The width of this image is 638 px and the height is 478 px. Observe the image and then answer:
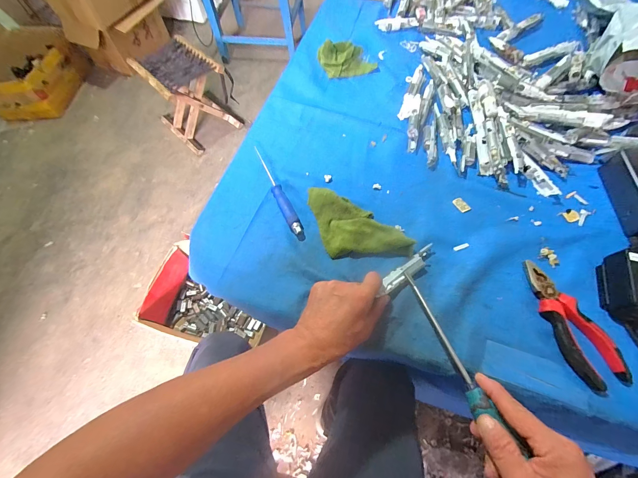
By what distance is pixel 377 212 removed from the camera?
1.484 feet

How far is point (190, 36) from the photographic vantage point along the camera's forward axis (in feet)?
6.220

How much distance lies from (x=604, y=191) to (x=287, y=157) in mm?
500

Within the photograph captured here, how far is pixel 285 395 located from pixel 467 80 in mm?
944

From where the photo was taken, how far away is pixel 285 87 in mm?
589

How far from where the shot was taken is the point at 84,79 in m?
1.545

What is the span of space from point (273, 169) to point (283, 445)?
0.804m

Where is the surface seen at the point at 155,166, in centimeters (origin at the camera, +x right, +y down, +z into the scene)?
(-76.0, -33.5, 135.2)

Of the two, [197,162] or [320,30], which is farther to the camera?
[197,162]

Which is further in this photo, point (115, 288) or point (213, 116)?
point (213, 116)

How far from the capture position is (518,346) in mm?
353

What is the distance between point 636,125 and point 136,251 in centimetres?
142.2

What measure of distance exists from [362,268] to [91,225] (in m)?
1.240

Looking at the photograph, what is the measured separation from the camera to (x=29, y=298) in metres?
1.032

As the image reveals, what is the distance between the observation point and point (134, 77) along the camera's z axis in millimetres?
1688

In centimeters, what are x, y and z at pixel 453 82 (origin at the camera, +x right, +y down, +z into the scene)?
(25.4, -29.7, 55.2)

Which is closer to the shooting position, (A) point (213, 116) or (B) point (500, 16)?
(B) point (500, 16)

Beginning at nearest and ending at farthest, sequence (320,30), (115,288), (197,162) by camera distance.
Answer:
(320,30) → (115,288) → (197,162)

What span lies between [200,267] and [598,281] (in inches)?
21.20

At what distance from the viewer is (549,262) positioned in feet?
1.326

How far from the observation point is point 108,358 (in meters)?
0.960

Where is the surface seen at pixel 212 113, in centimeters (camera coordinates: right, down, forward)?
(-50.1, -58.7, 136.6)

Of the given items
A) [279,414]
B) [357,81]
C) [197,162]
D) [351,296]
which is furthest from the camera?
[197,162]
